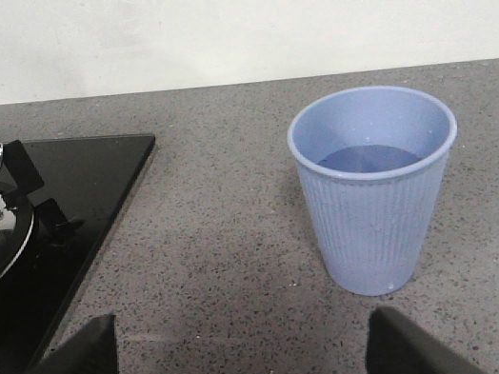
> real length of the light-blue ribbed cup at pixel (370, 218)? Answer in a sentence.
Based on the photo, the length of the light-blue ribbed cup at pixel (370, 218) is estimated at 11.6 centimetres.
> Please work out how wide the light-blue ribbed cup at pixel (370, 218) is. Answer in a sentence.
Width-wise, the light-blue ribbed cup at pixel (370, 218) comes in at 7.5 centimetres.
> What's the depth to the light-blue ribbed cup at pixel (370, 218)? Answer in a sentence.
The light-blue ribbed cup at pixel (370, 218) is at a depth of 23.1 centimetres.
